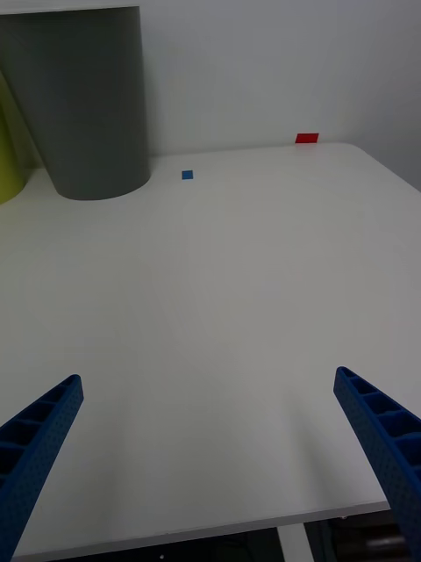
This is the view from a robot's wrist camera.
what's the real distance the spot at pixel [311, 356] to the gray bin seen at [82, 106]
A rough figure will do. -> About 38 cm.
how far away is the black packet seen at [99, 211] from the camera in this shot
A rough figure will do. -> No black packet in view, so I can't say.
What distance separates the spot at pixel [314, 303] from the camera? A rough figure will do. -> The camera is 32 cm from the spot at pixel [314, 303].
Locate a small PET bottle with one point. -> There isn't a small PET bottle in this view.
